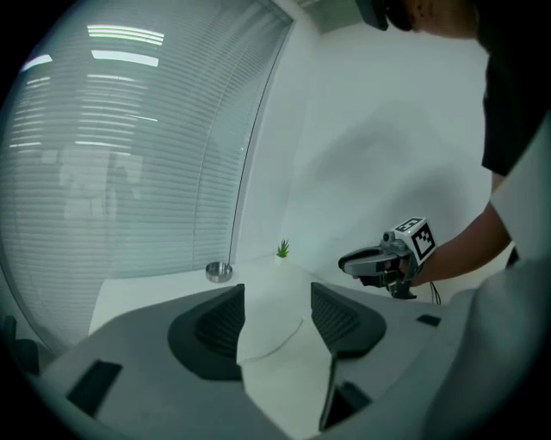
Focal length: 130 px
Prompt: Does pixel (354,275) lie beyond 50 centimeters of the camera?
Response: No.

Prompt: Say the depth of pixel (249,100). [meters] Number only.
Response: 0.438

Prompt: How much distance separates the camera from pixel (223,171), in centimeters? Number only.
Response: 46.8

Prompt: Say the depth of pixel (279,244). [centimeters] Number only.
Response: 74.2

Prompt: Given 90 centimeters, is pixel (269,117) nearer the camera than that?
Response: Yes.

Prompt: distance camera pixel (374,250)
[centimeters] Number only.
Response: 24.8

